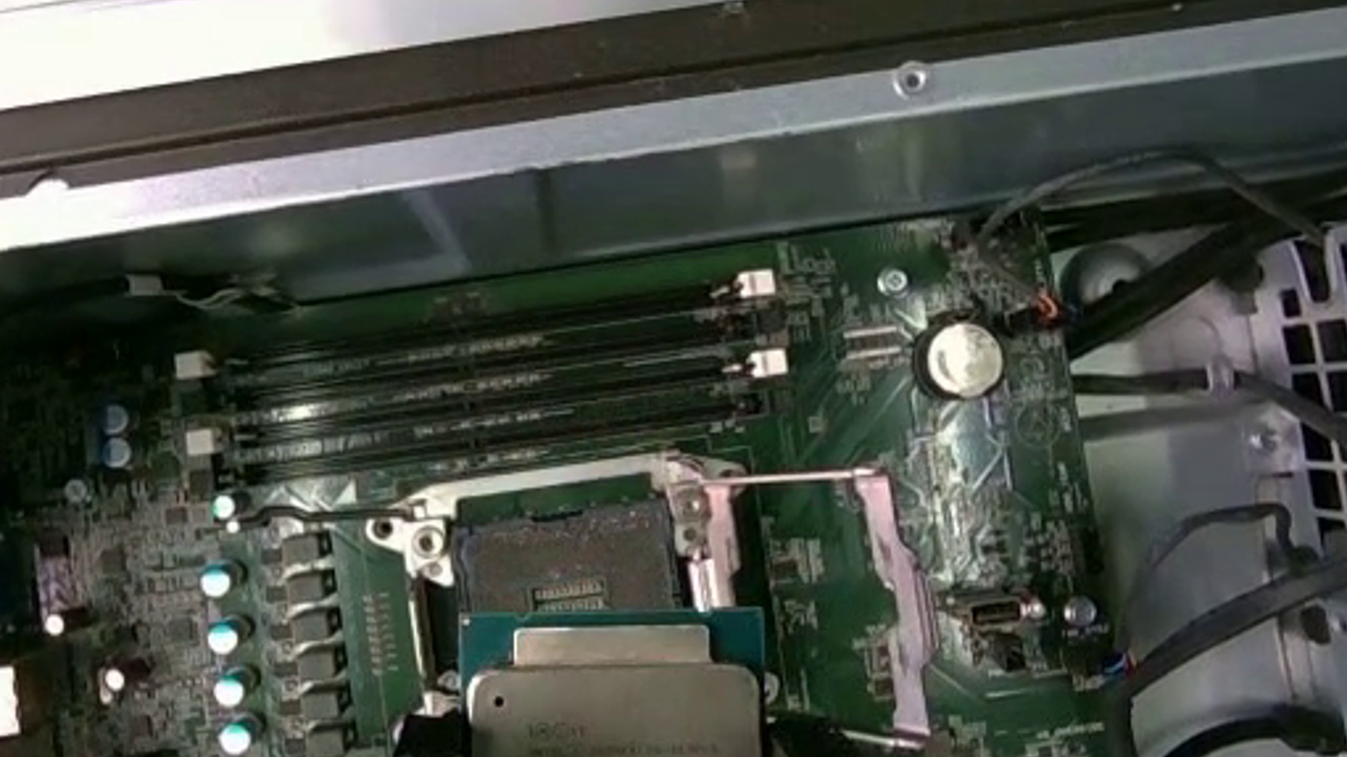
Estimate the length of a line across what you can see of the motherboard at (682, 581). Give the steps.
True size ≈ 28.2 cm
Edge pixels: (40, 660), (1092, 532)
Size in pixels = √((1092 - 40)² + (660 - 532)²) = 1060 px
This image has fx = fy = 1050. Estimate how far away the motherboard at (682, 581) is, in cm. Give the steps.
Distance = focal length · true size / size in pixels = 1050 · 28.2 / 1060 = 27.9 cm
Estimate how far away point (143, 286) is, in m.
0.244
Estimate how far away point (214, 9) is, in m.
0.312
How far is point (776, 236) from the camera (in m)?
0.284
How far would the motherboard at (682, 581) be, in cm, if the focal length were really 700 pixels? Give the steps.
Distance = focal length · true size / size in pixels = 700 · 28.2 / 1060 = 18.6 cm
